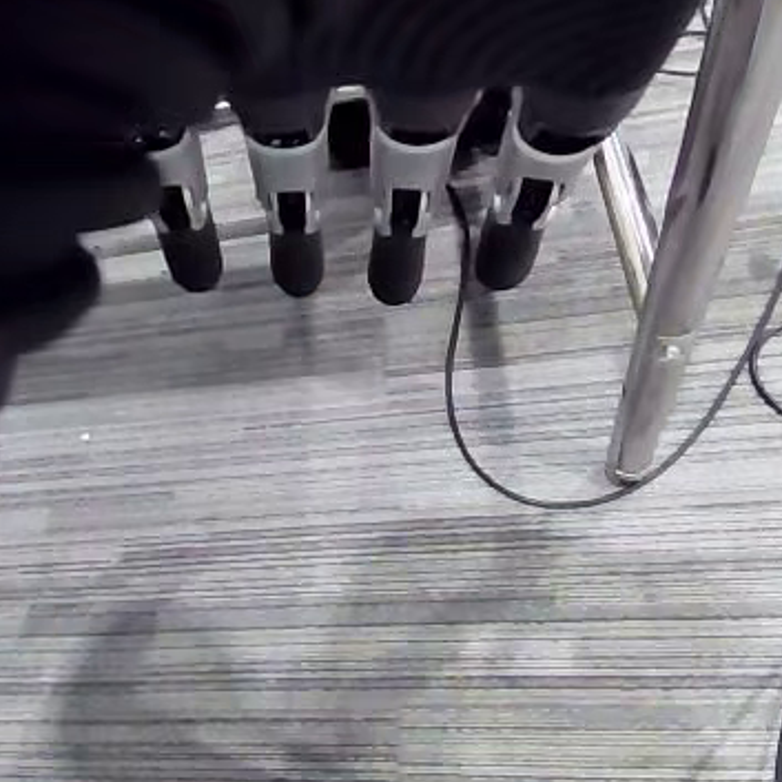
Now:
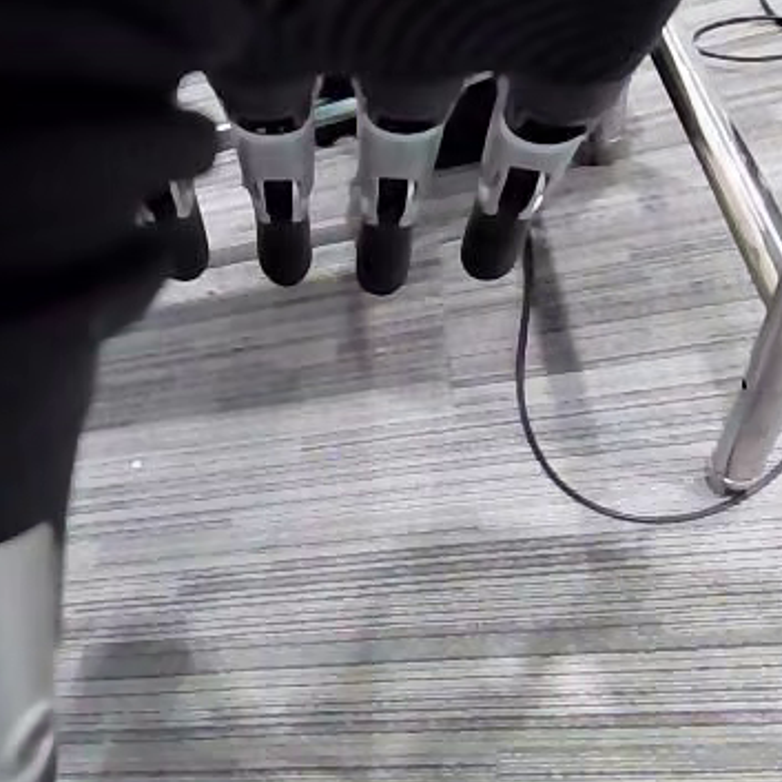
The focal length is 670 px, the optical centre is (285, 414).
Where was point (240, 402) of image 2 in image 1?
[189, 380]
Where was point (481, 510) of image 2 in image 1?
[403, 491]
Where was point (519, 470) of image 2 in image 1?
[440, 456]
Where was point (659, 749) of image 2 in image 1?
[540, 708]
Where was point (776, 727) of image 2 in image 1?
[643, 692]
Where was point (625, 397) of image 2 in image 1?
[541, 392]
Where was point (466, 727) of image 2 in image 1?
[374, 686]
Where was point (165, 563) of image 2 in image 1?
[109, 531]
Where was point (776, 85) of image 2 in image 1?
hidden
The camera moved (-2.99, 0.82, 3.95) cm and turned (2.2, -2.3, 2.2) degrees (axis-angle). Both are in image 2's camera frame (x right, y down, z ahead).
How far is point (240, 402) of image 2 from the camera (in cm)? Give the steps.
Match in image 1: (189, 380)
Lens distortion: small
Corrected for the turn = (189, 380) rotated by (-2.2, 2.3, -2.2) degrees = (216, 409)
Shift in x = 216 - 240 = -24 px
Pixels from centre = 216 - 285 = -69 px
Depth = (focal length * move right - pixels from centre * move ahead) / shift = (670 * (-2.99) - (-69) * 3.95) / (-24) = (-2003.3 - (-272.55)) / (-24) = -1730.75 / (-24) = 72.1 cm
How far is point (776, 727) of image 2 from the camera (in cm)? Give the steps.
Match in image 1: (643, 692)
Lens distortion: small
Corrected for the turn = (643, 692) rotated by (-2.2, 2.3, -2.2) degrees = (696, 714)
Shift in x = 696 - 776 = -80 px
Pixels from centre = 696 - 285 = 411 px
Depth = (focal length * move right - pixels from centre * move ahead) / shift = (670 * (-2.99) - 411 * 3.95) / (-80) = (-2003.3 - 1623.45) / (-80) = -3626.75 / (-80) = 45.3 cm
